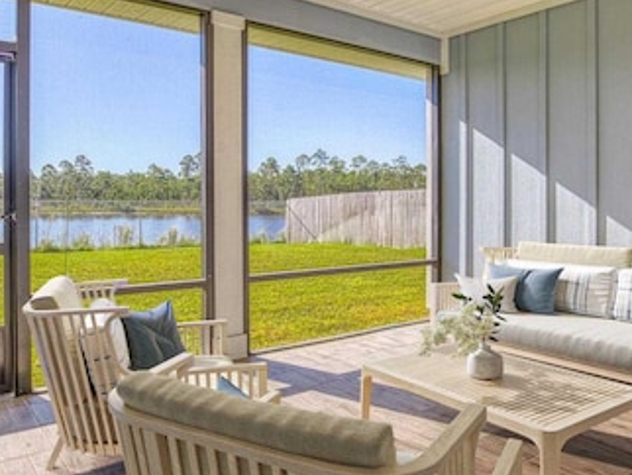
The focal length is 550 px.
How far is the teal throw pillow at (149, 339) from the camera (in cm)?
251.8
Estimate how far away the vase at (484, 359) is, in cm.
271.3
